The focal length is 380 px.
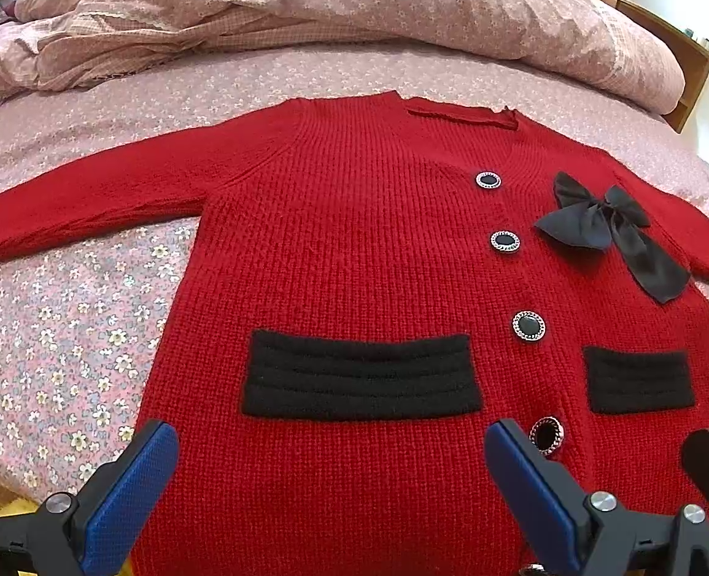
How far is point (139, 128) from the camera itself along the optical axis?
344 millimetres

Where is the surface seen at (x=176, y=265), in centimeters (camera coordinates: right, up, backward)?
(-11.9, 1.7, -23.2)

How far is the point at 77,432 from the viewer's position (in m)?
0.157

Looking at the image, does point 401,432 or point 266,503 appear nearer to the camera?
point 266,503

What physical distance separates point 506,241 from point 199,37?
543 mm

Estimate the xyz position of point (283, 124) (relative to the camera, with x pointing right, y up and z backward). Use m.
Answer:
(-0.065, 0.157, -0.331)

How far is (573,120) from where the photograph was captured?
17.43 inches

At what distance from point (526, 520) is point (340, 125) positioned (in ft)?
1.133

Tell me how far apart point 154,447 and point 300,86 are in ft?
1.437

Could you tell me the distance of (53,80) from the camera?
1.410 ft

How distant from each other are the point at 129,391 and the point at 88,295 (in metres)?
0.086

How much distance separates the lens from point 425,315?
213mm

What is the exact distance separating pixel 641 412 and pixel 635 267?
0.434 feet

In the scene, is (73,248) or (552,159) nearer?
(73,248)

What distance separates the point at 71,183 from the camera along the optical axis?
0.267m

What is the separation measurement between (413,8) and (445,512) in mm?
616

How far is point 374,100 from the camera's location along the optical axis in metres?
0.376

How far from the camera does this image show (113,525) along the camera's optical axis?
0.196 feet

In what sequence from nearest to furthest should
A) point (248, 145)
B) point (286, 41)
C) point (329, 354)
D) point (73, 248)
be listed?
1. point (329, 354)
2. point (73, 248)
3. point (248, 145)
4. point (286, 41)

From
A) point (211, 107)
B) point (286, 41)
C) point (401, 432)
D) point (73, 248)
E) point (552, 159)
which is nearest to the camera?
point (401, 432)

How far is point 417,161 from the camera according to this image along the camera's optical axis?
0.304 metres

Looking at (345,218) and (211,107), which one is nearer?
(345,218)

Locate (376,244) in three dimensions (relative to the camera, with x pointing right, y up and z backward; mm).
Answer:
(14, 28, -244)
